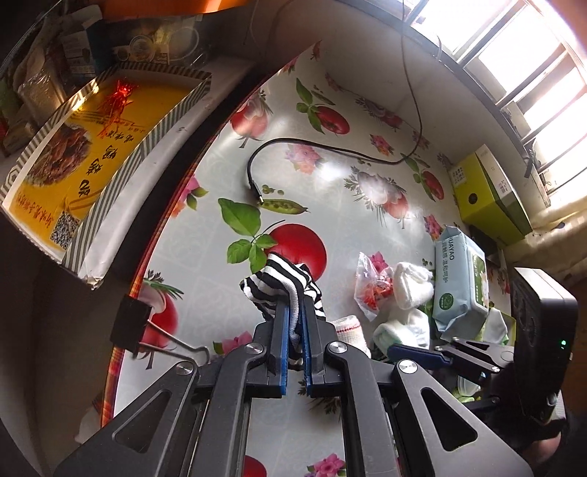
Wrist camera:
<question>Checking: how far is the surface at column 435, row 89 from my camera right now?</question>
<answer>31.5 cm</answer>
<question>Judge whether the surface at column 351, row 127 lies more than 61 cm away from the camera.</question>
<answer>no</answer>
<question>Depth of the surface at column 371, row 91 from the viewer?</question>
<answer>38.4 cm</answer>
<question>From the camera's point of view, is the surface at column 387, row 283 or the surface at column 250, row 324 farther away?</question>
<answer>the surface at column 387, row 283</answer>
